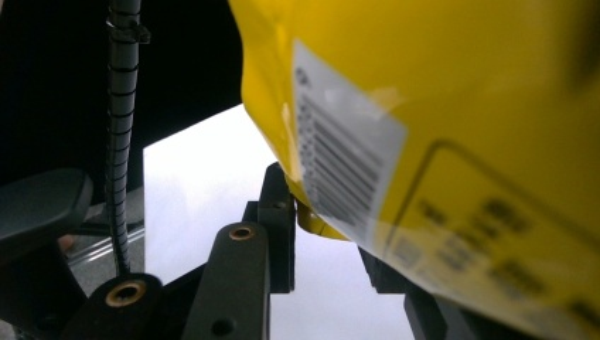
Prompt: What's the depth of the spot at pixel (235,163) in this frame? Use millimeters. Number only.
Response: 337

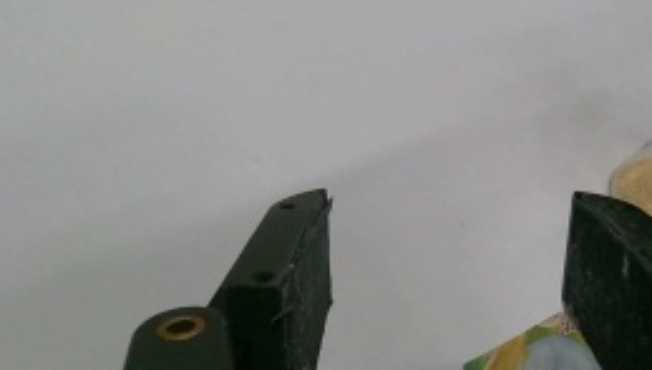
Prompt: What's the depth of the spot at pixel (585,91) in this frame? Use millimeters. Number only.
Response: 376

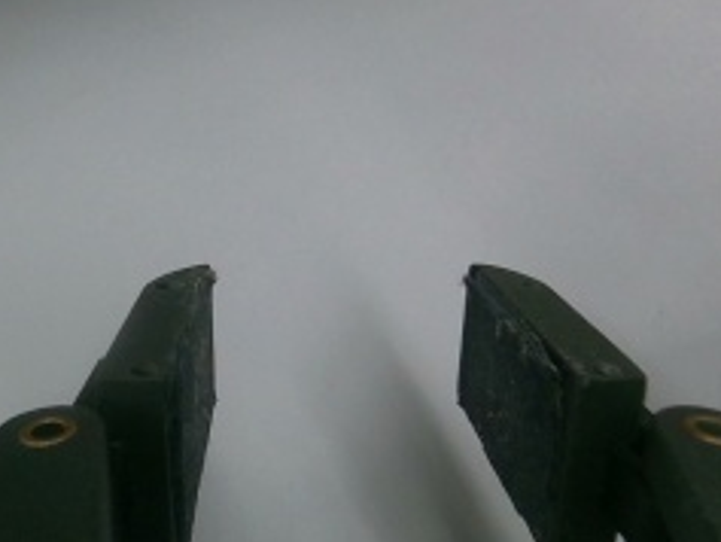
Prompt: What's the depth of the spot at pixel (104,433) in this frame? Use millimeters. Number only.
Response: 65

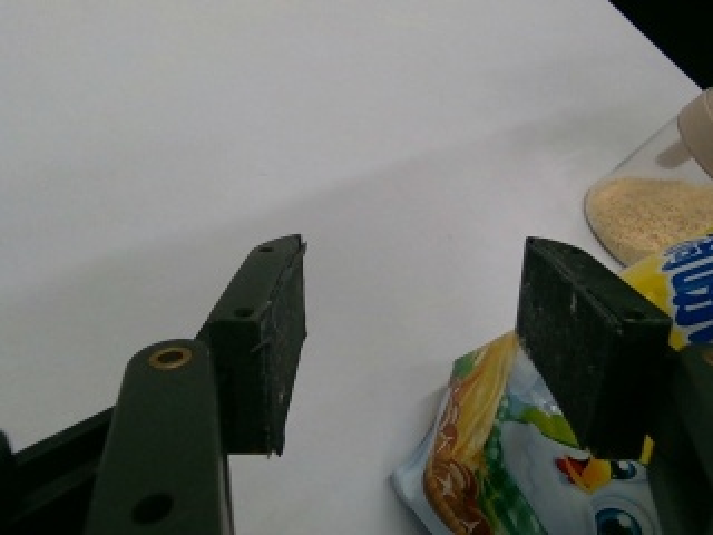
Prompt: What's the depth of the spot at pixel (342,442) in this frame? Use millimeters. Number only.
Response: 187

